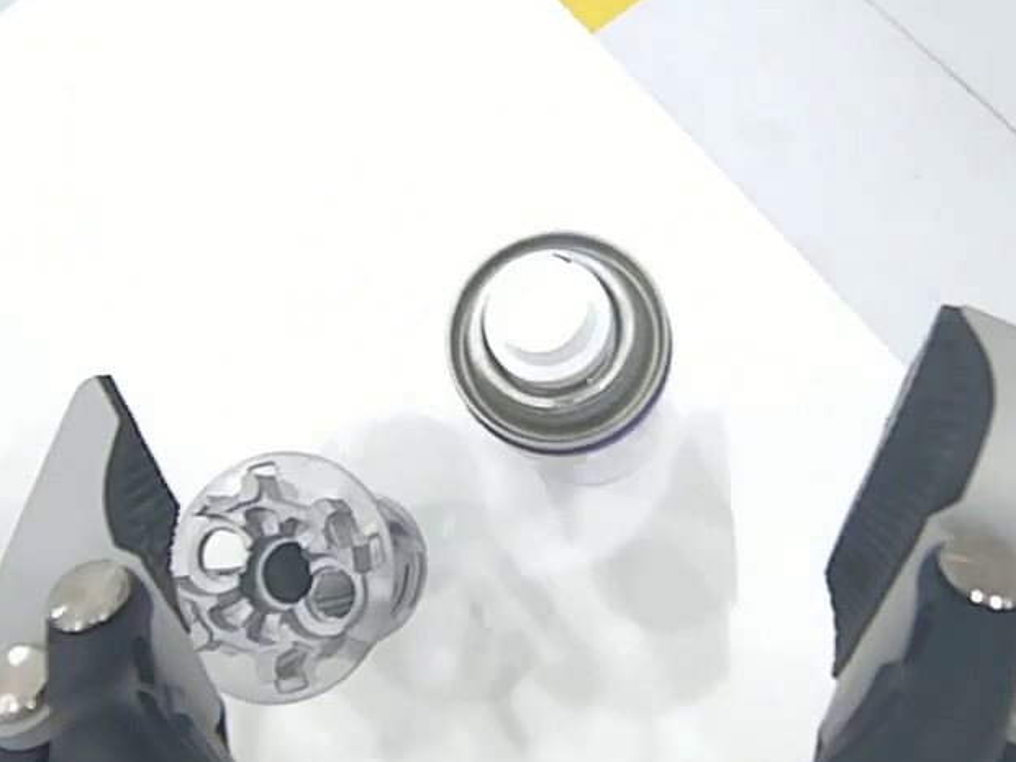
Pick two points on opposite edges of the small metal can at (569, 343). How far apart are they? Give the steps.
Physical size ≈ 4.3 cm
Edges: (448, 343), (671, 343)
Size in pixels = 671 − 448 = 223 px
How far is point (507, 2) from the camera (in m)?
0.280
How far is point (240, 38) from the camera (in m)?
0.290
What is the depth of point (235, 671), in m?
0.182
